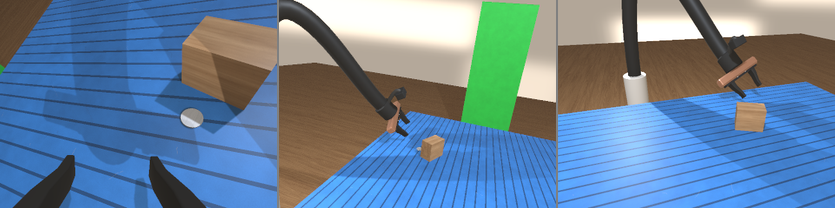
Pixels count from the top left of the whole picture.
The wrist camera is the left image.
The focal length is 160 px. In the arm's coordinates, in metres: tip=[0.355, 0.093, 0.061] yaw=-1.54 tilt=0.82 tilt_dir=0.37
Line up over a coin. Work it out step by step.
Coin: pixel (192, 117)
Going straight down, the gripper lands at: (124, 172)
Gap right in the image ≈ 0.076 m
Gap up in the image ≈ 0.052 m
Image right, in the arm's axes = (cos(yaw), sin(yaw)) = (cos(-1.54), sin(-1.54)) = (0.031, -1.000)
Image up, in the arm's axes = (-sin(yaw), cos(yaw)) = (1.000, 0.031)
Move = gap right × image right + gap up × image up = 0.076 × (0.031, -1.000) + 0.052 × (1.000, 0.031) = (0.054, -0.074) m
Goal = tip + move = (0.355, 0.093) + (0.054, -0.074) = (0.409, 0.019) m
Length of the move = √(0.054² + (-0.074)²) = 0.092 m
Lined up already (within 0.02 m)? 0.092 ≥ 0.02, so no
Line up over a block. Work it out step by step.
Block: pixel (231, 58)
Going straight down, the gripper lands at: (124, 172)
Gap right in the image ≈ 0.105 m
Gap up in the image ≈ 0.072 m
Image right, in the arm's axes = (cos(yaw), sin(yaw)) = (cos(-1.54), sin(-1.54)) = (0.031, -1.000)
Image up, in the arm's axes = (-sin(yaw), cos(yaw)) = (1.000, 0.031)
Move = gap right × image right + gap up × image up = 0.105 × (0.031, -1.000) + 0.072 × (1.000, 0.031) = (0.075, -0.103) m
Goal = tip + move = (0.355, 0.093) + (0.075, -0.103) = (0.430, -0.010) m
Length of the move = √(0.075² + (-0.103)²) = 0.127 m
Lined up already (within 0.02 m)? 0.127 ≥ 0.02, so no
